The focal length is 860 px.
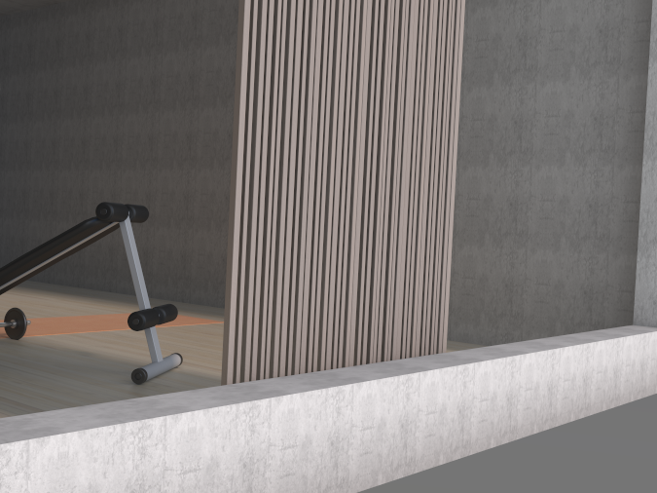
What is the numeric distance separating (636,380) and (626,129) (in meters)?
1.54

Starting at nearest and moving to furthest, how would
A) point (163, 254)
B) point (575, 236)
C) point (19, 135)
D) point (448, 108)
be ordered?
point (448, 108), point (575, 236), point (163, 254), point (19, 135)

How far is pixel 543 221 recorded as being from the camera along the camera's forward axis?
5197mm

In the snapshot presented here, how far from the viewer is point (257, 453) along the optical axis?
2.09 metres

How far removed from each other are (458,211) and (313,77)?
10.4 feet

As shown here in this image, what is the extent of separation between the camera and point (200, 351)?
456cm

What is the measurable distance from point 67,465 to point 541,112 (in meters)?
4.16

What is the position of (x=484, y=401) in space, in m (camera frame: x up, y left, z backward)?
(-0.53, -0.53, -2.96)

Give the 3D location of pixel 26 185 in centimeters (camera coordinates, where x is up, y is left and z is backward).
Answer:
(62, 309, -876)

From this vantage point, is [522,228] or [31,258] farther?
[522,228]

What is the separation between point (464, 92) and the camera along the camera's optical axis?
5550 millimetres

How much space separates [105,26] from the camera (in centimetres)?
796

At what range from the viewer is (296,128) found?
2.45m

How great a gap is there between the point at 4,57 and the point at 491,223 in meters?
6.04

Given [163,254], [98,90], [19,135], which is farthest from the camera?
[19,135]

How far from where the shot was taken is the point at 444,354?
3059 millimetres

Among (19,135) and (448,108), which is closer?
(448,108)

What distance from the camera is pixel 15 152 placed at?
8.91 metres

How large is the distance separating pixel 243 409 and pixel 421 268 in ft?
3.70

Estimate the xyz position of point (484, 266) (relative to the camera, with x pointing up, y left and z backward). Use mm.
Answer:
(-125, -975, -5443)

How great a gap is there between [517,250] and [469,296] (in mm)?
437

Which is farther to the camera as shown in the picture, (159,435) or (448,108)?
(448,108)

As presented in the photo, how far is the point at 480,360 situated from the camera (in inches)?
117
